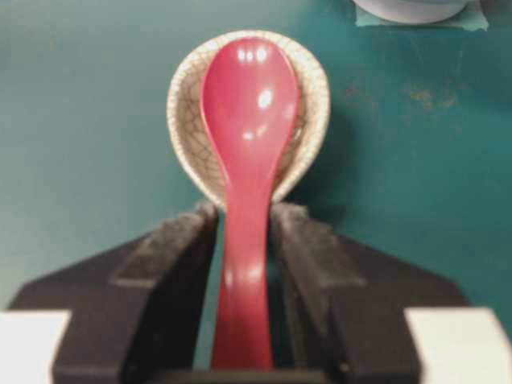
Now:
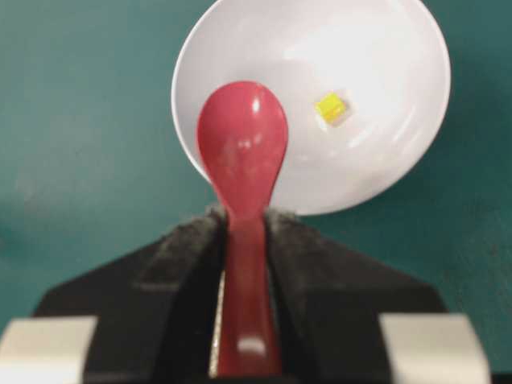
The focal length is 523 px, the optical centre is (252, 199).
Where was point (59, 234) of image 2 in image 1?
[52, 41]
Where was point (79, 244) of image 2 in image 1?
[78, 53]
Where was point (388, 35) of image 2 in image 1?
out of view
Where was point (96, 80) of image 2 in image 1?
out of view
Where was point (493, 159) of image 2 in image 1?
out of view
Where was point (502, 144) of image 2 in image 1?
out of view
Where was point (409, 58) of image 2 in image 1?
out of view
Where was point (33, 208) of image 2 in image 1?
[25, 14]
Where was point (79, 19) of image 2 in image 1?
out of view
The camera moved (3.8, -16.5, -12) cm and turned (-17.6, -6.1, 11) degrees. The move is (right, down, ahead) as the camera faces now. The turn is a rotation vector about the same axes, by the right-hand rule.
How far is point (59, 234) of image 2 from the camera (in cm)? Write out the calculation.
Same point in image 1: (52, 41)
Lens distortion: small
With the camera's turn undone = (52, 41) rotated by (17.6, 6.1, -11) degrees = (45, -104)
Shift in y = -104 - 234 = -338 px
Pixels from centre = -104 - 199 = -303 px
Depth = (focal length * move down - pixels from centre * move ahead) / shift = (523 * (-16.5) - (-303) * (-12)) / (-338) = (-8629.5 - 3636) / (-338) = -12265.5 / (-338) = 36.3 cm
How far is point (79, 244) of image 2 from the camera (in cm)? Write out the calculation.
Same point in image 1: (78, 53)
Lens distortion: small
With the camera's turn undone = (78, 53) rotated by (17.6, 6.1, -11) degrees = (76, -96)
Shift in y = -96 - 244 = -340 px
Pixels from centre = -96 - 199 = -295 px
Depth = (focal length * move down - pixels from centre * move ahead) / shift = (523 * (-16.5) - (-295) * (-12)) / (-340) = (-8629.5 - 3540) / (-340) = -12169.5 / (-340) = 35.8 cm
